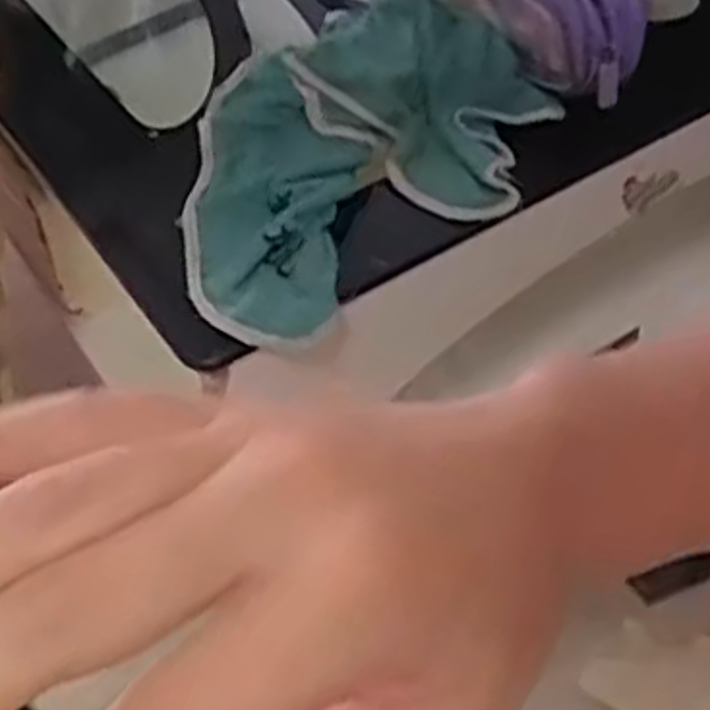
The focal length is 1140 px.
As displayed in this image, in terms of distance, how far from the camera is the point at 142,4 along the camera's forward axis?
2.919ft

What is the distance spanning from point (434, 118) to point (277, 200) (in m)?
0.11

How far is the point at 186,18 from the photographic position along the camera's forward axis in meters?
0.88

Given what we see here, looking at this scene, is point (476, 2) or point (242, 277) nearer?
point (242, 277)

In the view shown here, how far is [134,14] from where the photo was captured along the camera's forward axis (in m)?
0.90

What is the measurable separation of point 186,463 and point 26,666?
0.138 ft

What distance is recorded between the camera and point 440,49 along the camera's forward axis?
695 millimetres

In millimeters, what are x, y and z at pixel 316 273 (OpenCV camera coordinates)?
(-21, -45, 621)

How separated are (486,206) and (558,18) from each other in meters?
0.12

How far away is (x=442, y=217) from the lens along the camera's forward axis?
65.9 centimetres

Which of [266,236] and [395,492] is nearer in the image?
[395,492]

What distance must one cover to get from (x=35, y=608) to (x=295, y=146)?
536 millimetres

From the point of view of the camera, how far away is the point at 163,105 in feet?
3.06

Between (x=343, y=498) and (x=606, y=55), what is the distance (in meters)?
0.54

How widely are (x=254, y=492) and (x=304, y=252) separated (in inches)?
17.61

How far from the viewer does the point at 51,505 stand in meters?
0.19

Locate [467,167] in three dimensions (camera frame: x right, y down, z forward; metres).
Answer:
(0.066, -0.111, 0.667)

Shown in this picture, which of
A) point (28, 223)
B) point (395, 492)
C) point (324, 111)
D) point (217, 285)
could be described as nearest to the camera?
point (395, 492)

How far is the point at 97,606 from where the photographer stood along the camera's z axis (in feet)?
0.59

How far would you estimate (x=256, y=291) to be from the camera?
621 millimetres

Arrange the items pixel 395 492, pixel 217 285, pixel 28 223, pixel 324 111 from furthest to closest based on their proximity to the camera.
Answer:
pixel 28 223, pixel 324 111, pixel 217 285, pixel 395 492

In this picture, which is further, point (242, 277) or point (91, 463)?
point (242, 277)

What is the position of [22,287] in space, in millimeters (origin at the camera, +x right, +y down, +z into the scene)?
(-314, -64, 1064)
